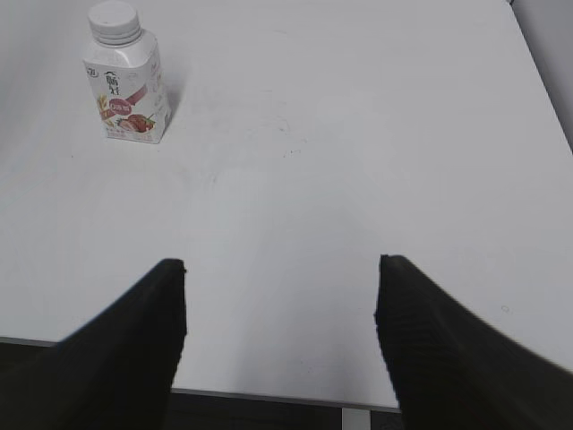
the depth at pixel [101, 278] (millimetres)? The camera is 369mm from pixel [101, 278].
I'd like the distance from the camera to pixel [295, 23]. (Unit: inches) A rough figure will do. Somewhere near 24in.
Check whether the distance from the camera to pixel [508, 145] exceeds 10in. yep
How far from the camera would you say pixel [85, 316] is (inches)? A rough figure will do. Depth: 14in.
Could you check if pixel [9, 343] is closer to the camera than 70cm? yep
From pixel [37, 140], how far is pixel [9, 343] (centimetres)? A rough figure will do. That's roughly 21cm.
